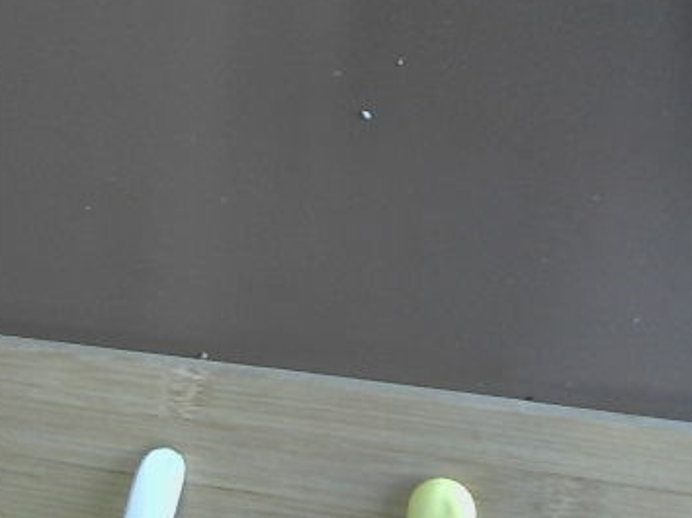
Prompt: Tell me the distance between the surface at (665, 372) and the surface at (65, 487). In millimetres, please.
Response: approximately 220 millimetres

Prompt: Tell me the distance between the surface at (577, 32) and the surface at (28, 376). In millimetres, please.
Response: approximately 240 millimetres

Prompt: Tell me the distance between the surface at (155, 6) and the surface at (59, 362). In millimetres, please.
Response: approximately 142 millimetres

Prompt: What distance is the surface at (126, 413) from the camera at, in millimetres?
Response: approximately 336 millimetres

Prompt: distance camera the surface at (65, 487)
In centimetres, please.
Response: approximately 34.1 centimetres

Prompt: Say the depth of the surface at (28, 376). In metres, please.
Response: approximately 0.342 metres

